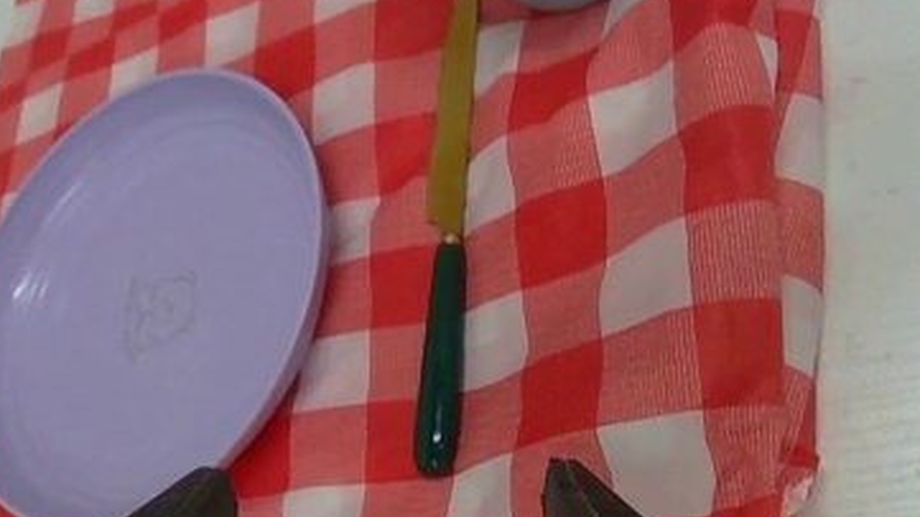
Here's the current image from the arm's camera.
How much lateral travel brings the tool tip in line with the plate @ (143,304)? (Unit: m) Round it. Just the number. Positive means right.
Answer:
-0.11
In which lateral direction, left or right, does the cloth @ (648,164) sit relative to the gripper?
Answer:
right
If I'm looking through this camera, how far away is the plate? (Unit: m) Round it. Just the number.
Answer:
0.43
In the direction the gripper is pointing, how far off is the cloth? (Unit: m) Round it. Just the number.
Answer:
0.16
